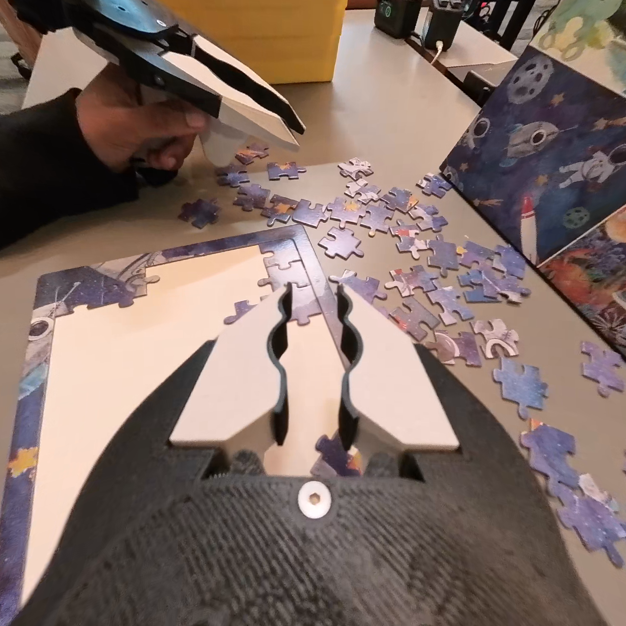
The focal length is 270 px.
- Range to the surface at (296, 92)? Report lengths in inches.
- Roughly 14.9in.
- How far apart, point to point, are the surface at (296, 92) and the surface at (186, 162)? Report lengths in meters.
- Roughly 0.204m.
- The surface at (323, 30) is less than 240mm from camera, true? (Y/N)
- N.
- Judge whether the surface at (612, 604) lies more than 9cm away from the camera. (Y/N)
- Y.
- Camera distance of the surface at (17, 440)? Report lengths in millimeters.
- Roughly 161mm.
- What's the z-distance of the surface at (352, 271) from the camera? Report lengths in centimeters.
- Roughly 23.3cm.
